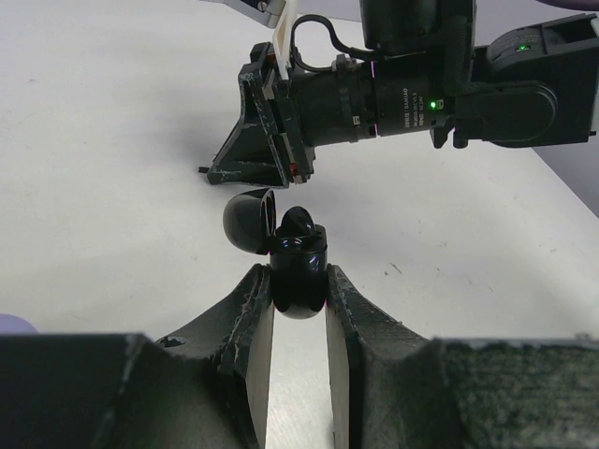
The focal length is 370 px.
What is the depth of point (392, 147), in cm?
50.1
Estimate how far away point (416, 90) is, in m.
0.250
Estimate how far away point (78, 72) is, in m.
0.360
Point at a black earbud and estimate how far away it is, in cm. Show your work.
Pixel: (296, 247)
Endpoints: (247, 192), (324, 302)
Size in the image = sqrt((324 - 247)^2 + (302 - 192)^2) = 134 px
Real size ≈ 4.7 cm
Distance = focal length * real size / size in the image = 370 * 4.7 / 134 = 13.0 cm
